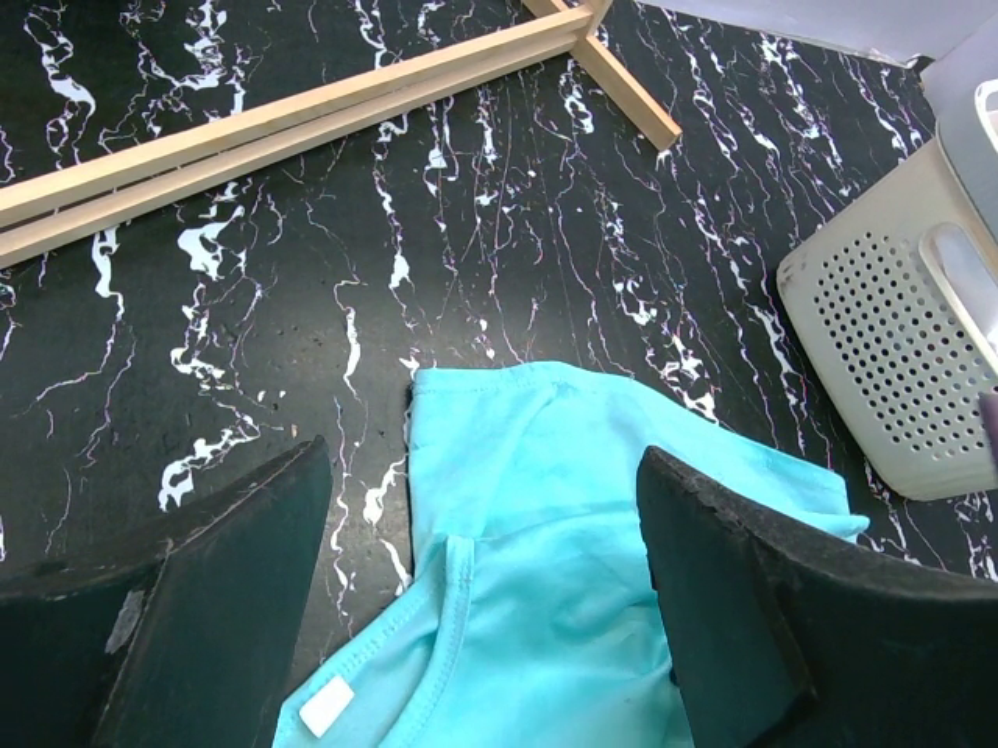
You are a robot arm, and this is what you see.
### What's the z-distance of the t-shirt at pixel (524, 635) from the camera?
327 mm

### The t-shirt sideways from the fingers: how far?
right by 21 mm

